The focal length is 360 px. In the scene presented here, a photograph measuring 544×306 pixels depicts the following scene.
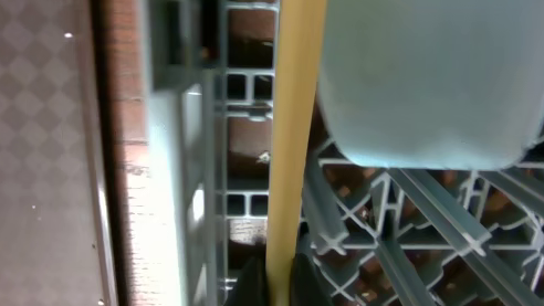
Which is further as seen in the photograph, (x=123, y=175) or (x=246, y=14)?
(x=123, y=175)

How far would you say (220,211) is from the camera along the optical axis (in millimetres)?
190

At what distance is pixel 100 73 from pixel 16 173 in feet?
0.267

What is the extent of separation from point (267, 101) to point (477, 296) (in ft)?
0.628

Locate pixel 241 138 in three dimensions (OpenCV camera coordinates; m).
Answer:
(-0.017, -0.008, 0.204)

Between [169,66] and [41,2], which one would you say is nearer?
[169,66]

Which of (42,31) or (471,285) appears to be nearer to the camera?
(42,31)

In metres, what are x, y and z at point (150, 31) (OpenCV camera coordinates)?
(-0.032, -0.032, 0.094)

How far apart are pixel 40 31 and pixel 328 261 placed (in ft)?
0.675

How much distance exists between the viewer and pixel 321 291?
72mm

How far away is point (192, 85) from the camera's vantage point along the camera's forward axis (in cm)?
12.0

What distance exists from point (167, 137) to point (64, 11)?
12.5 centimetres

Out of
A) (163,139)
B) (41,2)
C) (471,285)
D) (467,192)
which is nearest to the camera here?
(163,139)

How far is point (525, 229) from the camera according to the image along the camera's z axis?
220mm

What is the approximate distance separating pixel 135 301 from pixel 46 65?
0.159 metres

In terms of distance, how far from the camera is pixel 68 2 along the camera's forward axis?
178mm

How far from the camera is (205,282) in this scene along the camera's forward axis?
0.158m

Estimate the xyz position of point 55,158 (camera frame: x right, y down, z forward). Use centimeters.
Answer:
(-12.5, 0.3, 20.5)

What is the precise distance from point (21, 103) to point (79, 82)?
0.035 m

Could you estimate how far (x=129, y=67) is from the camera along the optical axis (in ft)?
0.625

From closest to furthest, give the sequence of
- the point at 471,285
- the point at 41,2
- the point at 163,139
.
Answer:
the point at 163,139 → the point at 41,2 → the point at 471,285

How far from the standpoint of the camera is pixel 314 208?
0.461 ft

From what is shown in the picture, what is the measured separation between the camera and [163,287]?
9.43 inches
